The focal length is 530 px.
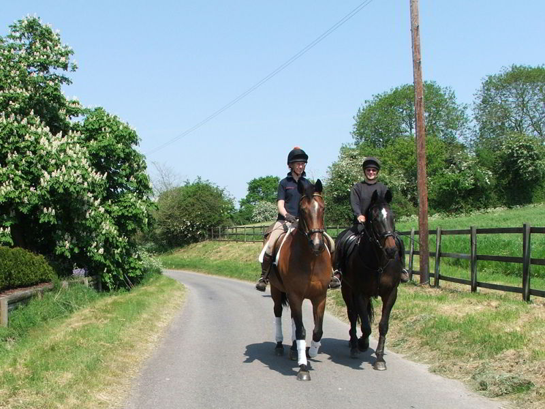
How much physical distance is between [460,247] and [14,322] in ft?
57.4

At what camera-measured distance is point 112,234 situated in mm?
19016

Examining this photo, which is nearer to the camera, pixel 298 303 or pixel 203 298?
pixel 298 303

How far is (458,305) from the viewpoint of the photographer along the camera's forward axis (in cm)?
1090

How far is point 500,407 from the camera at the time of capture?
5527 mm

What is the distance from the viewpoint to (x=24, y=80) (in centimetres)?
1794

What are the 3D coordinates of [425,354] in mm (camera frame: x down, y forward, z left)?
(2288, 8180, -2340)

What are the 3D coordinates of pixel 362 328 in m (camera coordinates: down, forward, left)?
(1.87, 8.06, -1.35)

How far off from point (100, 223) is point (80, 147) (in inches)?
106

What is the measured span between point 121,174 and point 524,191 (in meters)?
45.1

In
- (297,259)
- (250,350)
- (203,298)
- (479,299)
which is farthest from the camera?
(203,298)

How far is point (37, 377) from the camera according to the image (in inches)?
247

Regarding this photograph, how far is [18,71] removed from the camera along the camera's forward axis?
17859 mm

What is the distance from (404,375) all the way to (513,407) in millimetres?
1680

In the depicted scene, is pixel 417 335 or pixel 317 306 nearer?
pixel 317 306

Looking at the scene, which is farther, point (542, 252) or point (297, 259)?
point (542, 252)

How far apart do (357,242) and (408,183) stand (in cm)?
5427

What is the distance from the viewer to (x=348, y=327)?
1144 cm

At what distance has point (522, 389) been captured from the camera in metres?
5.90

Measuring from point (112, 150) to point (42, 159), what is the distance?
4.14 meters

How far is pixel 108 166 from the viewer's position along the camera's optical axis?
2064 cm

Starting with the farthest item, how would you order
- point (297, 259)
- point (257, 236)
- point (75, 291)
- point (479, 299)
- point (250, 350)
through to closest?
1. point (257, 236)
2. point (75, 291)
3. point (479, 299)
4. point (250, 350)
5. point (297, 259)

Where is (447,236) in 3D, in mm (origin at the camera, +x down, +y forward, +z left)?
(1564, 25844, -8479)
